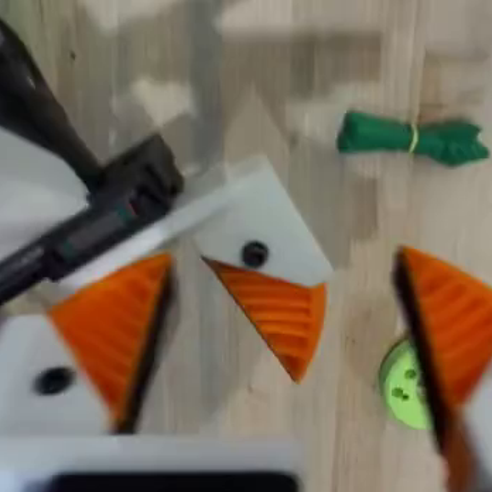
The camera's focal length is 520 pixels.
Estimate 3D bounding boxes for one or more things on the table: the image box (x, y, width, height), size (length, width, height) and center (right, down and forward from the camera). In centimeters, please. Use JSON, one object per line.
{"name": "green tied bundle", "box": [336, 110, 153, 57], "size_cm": [9.8, 2.8, 3.0], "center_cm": [11.3, -7.4, 35.3]}

